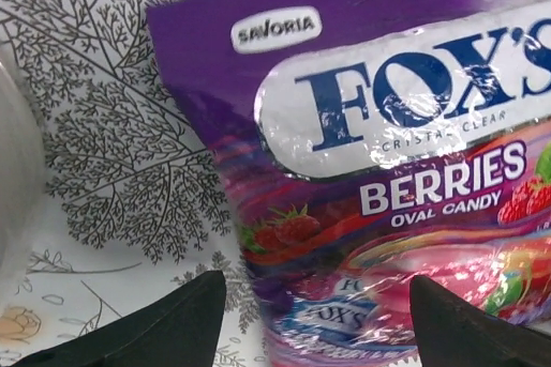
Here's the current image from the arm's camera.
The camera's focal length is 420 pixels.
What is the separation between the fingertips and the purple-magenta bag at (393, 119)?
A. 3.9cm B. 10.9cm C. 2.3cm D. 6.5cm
D
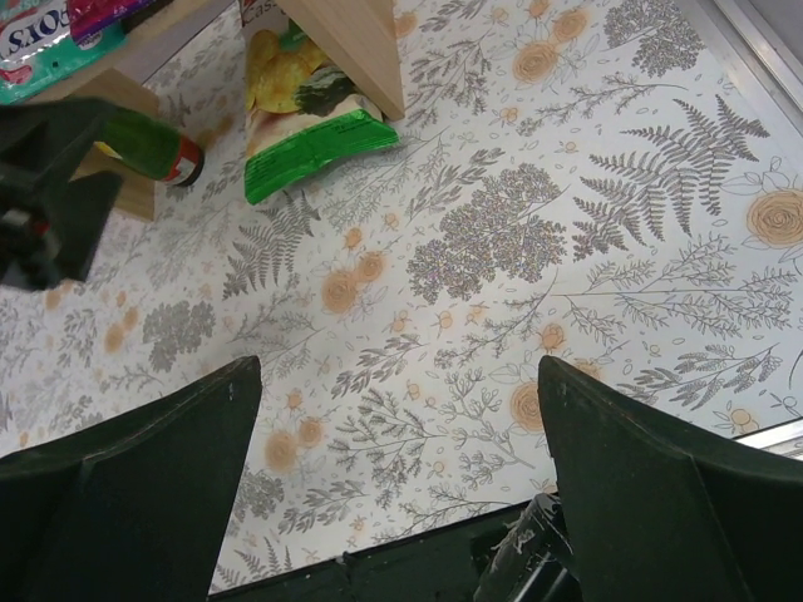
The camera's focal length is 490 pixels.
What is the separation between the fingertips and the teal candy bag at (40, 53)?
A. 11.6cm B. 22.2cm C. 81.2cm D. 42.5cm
D
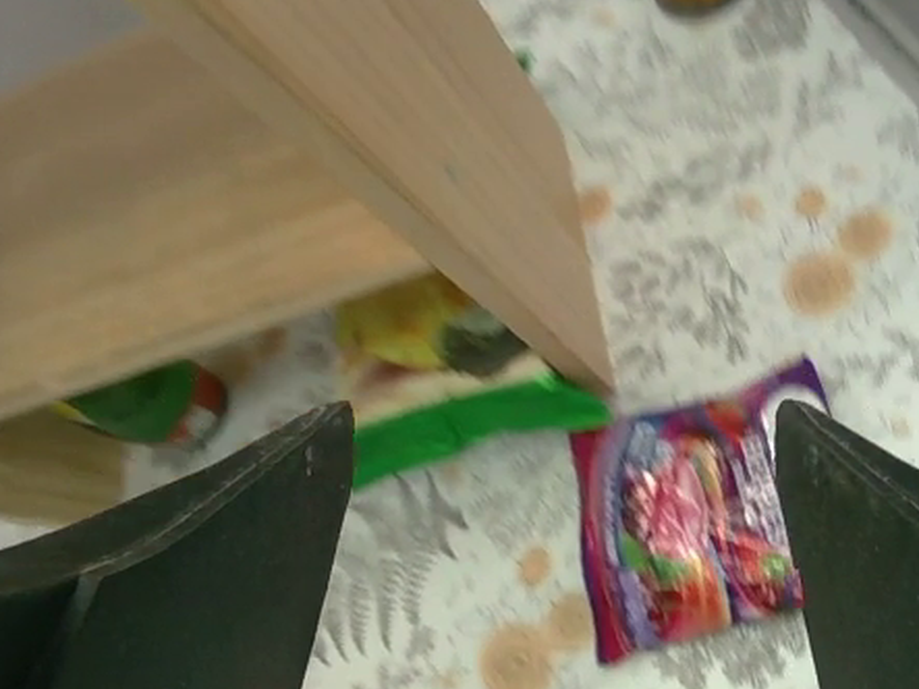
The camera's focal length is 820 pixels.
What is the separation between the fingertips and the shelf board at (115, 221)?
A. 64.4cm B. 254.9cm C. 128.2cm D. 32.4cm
D
